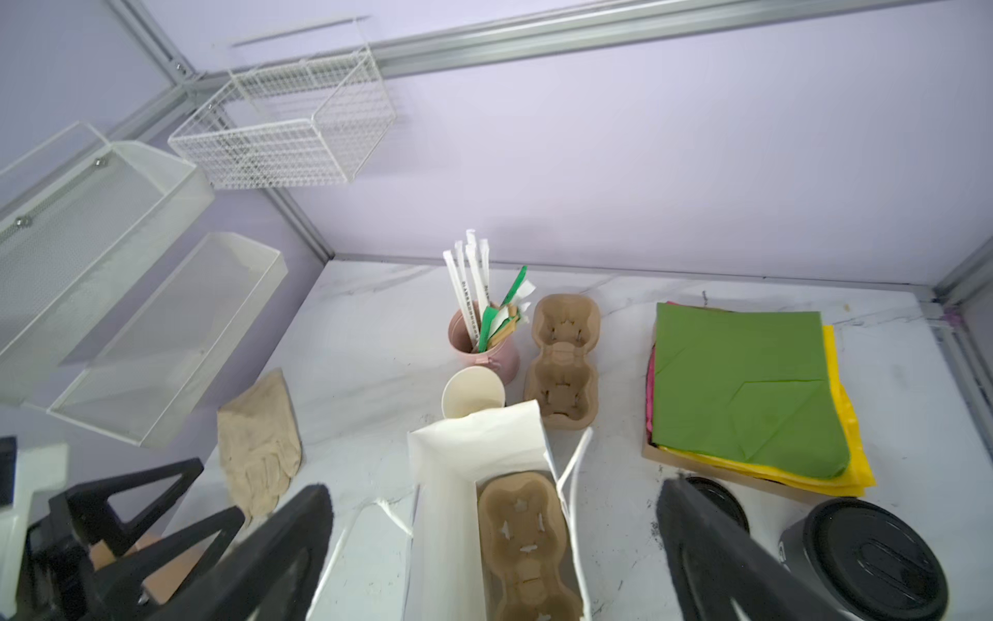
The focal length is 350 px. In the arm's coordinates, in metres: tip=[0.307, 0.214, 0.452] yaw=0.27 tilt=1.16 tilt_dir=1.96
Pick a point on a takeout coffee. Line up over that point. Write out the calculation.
Takeout coffee: pixel (864, 560)
Where the gripper would land: (580, 575)
Offset right in the image ≈ 0.243 m
Offset up in the image ≈ 0.001 m
Image right, in the arm's axes = (cos(yaw), sin(yaw)) = (cos(0.27), sin(0.27)) = (0.964, 0.267)
Image up, in the arm's axes = (-sin(yaw), cos(yaw)) = (-0.267, 0.964)
Move = offset right × image right + offset up × image up = 0.243 × (0.964, 0.267) + 0.001 × (-0.267, 0.964) = (0.234, 0.066) m
Target = tip + move = (0.307, 0.214) + (0.234, 0.066) = (0.541, 0.280) m
Distance to move = √(0.234² + 0.066²) = 0.243 m
Lined up before moving (within 0.02 m)? 0.243 ≥ 0.02, so no
